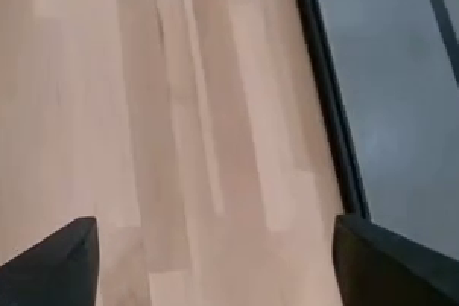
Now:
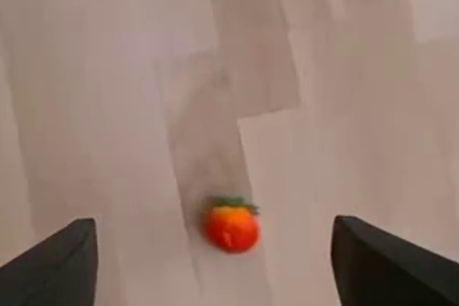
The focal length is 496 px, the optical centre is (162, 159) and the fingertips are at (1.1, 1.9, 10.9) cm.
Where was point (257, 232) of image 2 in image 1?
out of view
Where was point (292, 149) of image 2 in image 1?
[183, 297]
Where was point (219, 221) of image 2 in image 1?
out of view
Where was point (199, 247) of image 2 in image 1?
out of view
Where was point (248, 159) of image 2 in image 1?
[153, 301]
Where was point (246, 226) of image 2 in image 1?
out of view
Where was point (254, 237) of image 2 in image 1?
out of view
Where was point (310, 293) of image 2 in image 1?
out of view
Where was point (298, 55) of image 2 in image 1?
[191, 234]
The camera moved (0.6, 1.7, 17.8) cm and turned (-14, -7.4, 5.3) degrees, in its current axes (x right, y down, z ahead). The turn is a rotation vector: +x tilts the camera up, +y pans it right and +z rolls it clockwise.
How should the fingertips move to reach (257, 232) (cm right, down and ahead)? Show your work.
Match in image 1: out of view, so can't triangulate
Estimated depth ≈ 30.2 cm
Right of the camera = (x − centre x) × depth ÷ focal length = (257 − 162) × 30.2 ÷ 496 = 5.8 cm
Down from the camera = (y − centre y) × depth ÷ focal length = (232 − 159) × 30.2 ÷ 496 = 4.4 cm
From the fingertips = (right, down, depth) − fingertips = (5.8, 4.4, 30.2) − (1.1, 1.9, 10.9) = (4.7, 2.5, 19.3) cm
Between the fingers? no
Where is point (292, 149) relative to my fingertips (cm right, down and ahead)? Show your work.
Match in image 1: (183, 297)
Lens distortion: small
Without the rotation = (183, 297) rotated by (14, 7.4, -5.3) degrees = (253, 168)
Disparity in x = 253 − 292 = -39 px
Pixels from centre = 253 − 162 = 91 px
Depth = (focal length × move right − pixels from centre × move ahead) ÷ disparity = (496 × 0.6 − 91 × 17.8) ÷ (-39) = (297.6 − 1619.8) ÷ (-39) = -1322.2 ÷ (-39) = 33.9 cm
Right of the camera = (x − centre x) × depth ÷ focal length = (292 − 162) × 33.9 ÷ 496 = 8.9 cm
Down from the camera = (y − centre y) × depth ÷ focal length = (149 − 159) × 33.9 ÷ 496 = -0.7 cm
From the fingertips = (right, down, depth) − fingertips = (8.9, -0.7, 33.9) − (1.1, 1.9, 10.9) = (7.8, -2.6, 23.0) cm
Between the fingers? no
